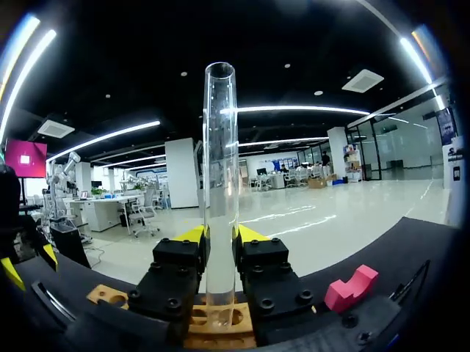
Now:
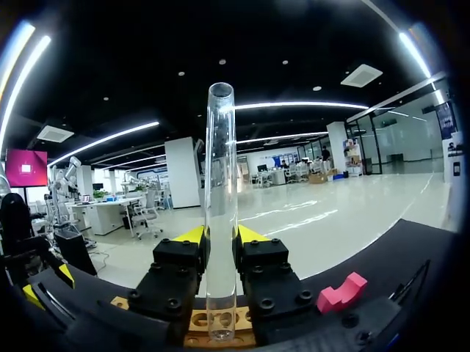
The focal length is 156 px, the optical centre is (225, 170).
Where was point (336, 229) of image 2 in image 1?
[335, 233]
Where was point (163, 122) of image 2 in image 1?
[164, 122]
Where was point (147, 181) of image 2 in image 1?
[146, 180]
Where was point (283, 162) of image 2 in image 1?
[282, 166]
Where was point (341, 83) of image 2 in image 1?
[343, 88]
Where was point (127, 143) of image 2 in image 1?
[127, 141]
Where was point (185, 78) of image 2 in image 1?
[187, 78]
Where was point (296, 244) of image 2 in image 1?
[295, 246]
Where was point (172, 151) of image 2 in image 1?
[172, 151]
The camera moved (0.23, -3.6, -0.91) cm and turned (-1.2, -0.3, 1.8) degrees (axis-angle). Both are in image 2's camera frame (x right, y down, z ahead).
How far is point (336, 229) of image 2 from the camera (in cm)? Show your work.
Match in image 1: (335, 233)
Lens distortion: too large to triangulate
Depth: about 174.2 cm
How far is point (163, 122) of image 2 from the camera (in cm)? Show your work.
Match in image 1: (164, 122)
Lens distortion: too large to triangulate
Depth: about 366.2 cm
